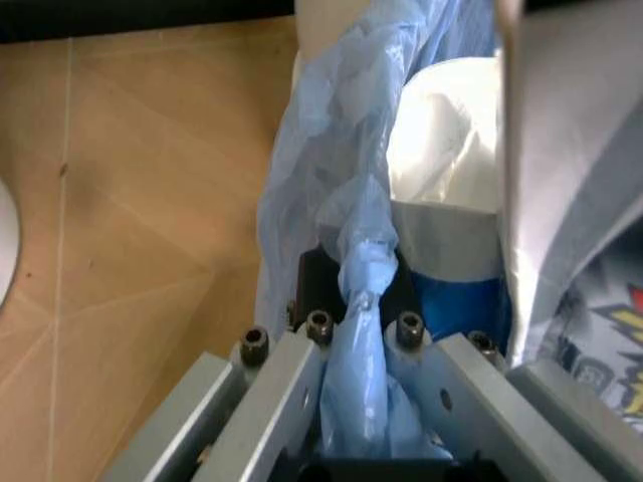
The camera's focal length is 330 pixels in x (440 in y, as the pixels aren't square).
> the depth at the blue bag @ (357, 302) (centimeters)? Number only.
9.7
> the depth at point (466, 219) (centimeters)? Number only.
11.3
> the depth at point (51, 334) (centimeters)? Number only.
41.0
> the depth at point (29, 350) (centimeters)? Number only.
40.0
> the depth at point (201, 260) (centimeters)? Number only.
47.7
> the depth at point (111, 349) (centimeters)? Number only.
41.4
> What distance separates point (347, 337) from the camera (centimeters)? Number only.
9.2
